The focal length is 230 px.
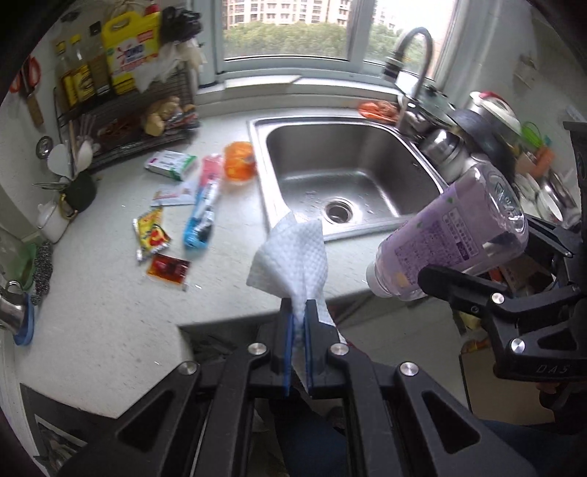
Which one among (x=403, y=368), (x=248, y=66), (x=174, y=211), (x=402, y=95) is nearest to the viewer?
(x=403, y=368)

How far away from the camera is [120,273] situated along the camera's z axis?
27.4 centimetres

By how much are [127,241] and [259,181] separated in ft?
0.862

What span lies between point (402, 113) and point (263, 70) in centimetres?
42.3

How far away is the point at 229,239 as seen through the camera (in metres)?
0.322

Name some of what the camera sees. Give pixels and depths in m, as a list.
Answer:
- white paper towel (290, 253): 0.134 m
- bench (110, 305): 0.246 m
- sink (349, 176): 0.685 m

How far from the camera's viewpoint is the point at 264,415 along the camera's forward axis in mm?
740

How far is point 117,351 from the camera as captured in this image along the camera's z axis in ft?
0.703

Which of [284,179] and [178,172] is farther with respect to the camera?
[284,179]

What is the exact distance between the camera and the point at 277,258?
0.132 meters

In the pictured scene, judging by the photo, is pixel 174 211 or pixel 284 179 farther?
pixel 284 179

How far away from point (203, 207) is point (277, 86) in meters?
0.427

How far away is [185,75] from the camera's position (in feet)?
1.258

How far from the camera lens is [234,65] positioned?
0.479 metres

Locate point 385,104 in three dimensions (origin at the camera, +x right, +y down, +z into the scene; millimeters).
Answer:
(285, -450, 562)

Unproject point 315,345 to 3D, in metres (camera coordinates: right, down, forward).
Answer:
(0.008, 0.040, 0.082)

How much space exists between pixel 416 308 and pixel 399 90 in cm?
104.4

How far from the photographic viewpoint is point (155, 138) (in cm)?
40.1
